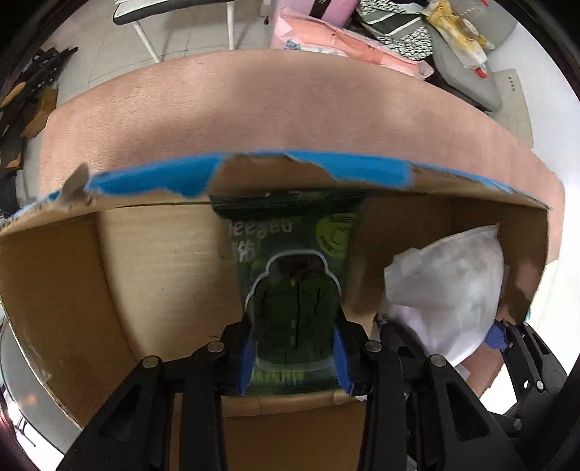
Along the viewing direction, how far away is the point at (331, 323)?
About 9.9 cm.
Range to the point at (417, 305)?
It's roughly 11.4 cm from the lens.
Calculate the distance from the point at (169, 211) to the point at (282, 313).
They're about 10.5 cm apart.
